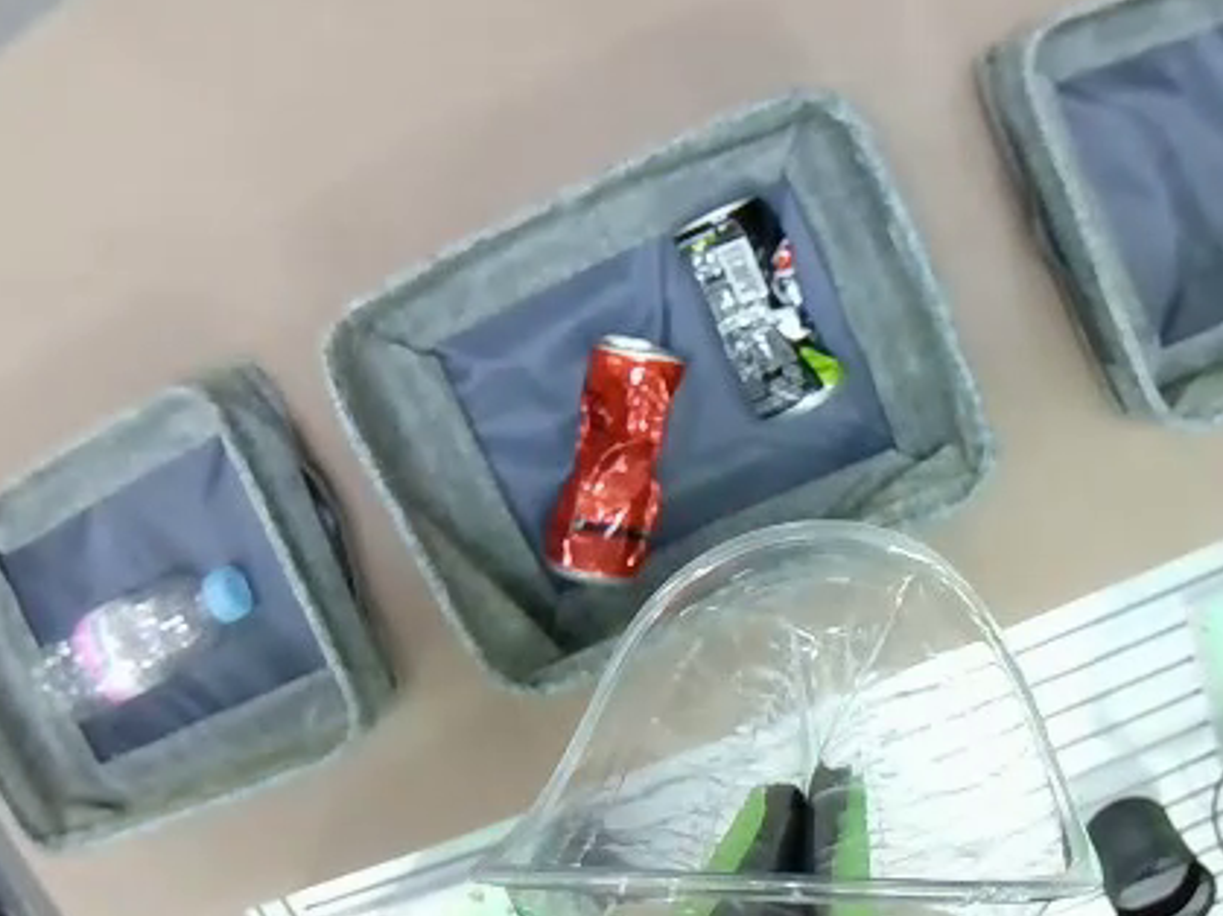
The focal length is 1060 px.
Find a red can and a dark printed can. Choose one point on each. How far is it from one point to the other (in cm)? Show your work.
Red can: at (608, 509), depth ≈ 54.4 cm
Dark printed can: at (737, 249), depth ≈ 50.4 cm
Offset across the image ≈ 14.2 cm
Depth offset = 54.4 − 50.4 = 4.0 cm
Distance = √(offset across the image² + depth offset²) = √(14.2² + 4.0²) = 14.8 cm
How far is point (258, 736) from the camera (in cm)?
62.4
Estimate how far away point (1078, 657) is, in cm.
77.5
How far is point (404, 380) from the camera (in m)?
0.551
